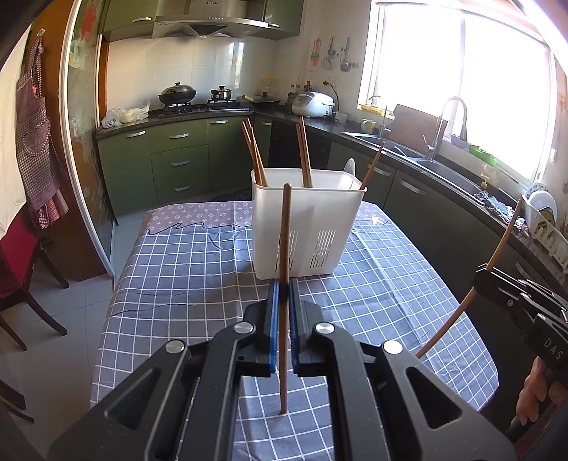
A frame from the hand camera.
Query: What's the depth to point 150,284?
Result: Maybe 0.291m.
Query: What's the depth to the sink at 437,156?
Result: Maybe 1.022m.
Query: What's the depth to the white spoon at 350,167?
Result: Maybe 0.288m.
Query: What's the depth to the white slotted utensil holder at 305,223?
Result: Maybe 0.273m.
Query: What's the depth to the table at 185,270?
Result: Maybe 0.328m.
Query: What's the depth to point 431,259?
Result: Maybe 0.752m.
